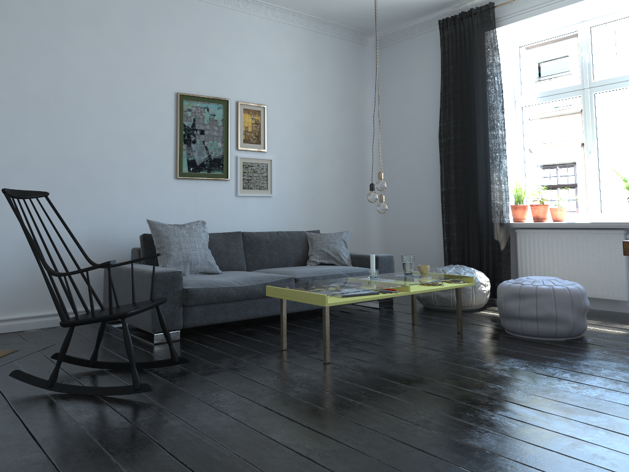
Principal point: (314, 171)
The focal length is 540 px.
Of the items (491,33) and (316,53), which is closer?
(491,33)

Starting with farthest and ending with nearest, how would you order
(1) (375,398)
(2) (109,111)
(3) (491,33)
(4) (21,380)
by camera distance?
1. (3) (491,33)
2. (2) (109,111)
3. (4) (21,380)
4. (1) (375,398)

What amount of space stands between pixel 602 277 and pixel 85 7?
16.5 feet

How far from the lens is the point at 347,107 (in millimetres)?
6466

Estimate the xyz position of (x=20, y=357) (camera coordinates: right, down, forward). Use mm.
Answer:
(-1805, 1141, 3322)

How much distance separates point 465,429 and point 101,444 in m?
1.39

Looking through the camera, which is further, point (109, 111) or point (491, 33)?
point (491, 33)

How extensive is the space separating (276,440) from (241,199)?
11.6 ft

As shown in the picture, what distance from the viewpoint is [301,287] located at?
28.3 feet

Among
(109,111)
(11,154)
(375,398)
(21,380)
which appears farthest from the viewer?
(109,111)

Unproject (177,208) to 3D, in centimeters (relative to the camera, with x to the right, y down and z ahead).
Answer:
(-127, 34, 501)

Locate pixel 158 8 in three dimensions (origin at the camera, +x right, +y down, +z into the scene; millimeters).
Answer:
(-1454, -1517, 5049)

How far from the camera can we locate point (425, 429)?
2.11 meters

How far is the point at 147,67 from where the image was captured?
16.2ft

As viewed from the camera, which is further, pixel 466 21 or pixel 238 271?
pixel 466 21

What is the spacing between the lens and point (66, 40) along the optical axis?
4.51 meters

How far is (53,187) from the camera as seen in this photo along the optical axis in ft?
14.3

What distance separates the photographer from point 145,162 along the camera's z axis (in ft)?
15.9

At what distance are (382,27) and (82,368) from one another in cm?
493

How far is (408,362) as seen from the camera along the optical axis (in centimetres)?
311

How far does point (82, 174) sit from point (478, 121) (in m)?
3.79

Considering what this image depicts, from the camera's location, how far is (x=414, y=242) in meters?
6.31

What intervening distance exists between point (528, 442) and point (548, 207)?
3.98m
